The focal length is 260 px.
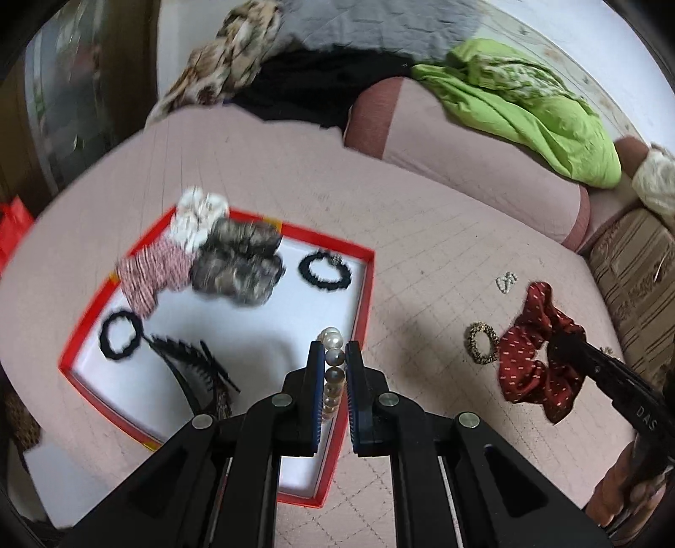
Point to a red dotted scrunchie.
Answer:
(535, 354)

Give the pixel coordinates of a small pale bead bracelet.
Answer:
(506, 281)

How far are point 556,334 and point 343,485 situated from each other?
0.666 ft

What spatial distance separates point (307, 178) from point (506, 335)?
0.384 metres

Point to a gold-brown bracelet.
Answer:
(483, 342)

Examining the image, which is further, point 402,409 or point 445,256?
point 445,256

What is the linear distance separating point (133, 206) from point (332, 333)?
1.261 feet

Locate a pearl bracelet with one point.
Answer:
(332,371)

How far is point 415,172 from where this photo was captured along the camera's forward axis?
0.574 meters

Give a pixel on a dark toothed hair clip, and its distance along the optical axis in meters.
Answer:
(190,363), 0.171 meters

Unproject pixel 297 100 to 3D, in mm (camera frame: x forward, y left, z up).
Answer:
(540, 99, 466)

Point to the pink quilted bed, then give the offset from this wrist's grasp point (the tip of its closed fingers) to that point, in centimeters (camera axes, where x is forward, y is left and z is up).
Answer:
(422, 236), offset (25.8, -13.6, 10.6)

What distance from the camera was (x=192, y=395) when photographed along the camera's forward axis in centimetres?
14.7

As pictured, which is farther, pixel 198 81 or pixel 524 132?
pixel 198 81

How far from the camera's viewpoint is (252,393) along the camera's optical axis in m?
0.193

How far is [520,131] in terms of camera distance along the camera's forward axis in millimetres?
431

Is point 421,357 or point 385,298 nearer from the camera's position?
point 421,357

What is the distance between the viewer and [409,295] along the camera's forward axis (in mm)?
308

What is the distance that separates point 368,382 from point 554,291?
21.57 inches

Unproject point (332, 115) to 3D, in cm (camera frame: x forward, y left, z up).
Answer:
(57.2, 0.8, 43.2)

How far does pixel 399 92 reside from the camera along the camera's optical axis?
48.8cm

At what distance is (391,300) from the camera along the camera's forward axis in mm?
298

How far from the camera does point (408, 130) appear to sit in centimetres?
51.2
